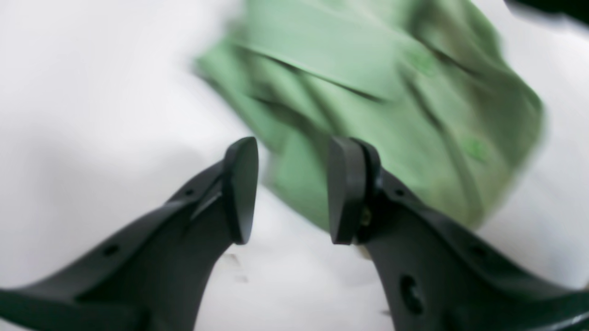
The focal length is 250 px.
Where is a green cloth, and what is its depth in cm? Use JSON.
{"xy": [383, 71], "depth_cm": 19.7}
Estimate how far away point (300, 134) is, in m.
0.197
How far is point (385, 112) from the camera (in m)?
0.199
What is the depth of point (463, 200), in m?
0.194
